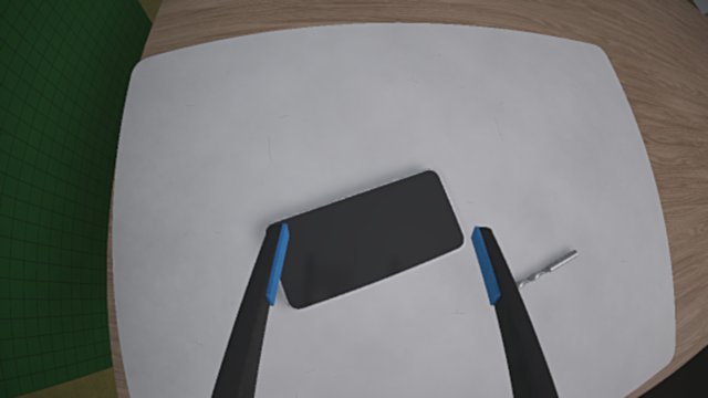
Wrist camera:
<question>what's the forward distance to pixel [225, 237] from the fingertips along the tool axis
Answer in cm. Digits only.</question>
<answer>6.1</answer>
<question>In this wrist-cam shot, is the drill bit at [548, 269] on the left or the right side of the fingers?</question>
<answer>right</answer>
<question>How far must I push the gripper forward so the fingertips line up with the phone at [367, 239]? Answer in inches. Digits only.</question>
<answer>2.5</answer>
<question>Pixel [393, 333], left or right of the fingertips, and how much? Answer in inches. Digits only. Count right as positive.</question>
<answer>+0.7</answer>
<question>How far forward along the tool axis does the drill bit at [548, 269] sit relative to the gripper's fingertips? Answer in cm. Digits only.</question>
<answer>5.0</answer>
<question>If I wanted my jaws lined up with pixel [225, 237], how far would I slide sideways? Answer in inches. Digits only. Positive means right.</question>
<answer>-4.3</answer>
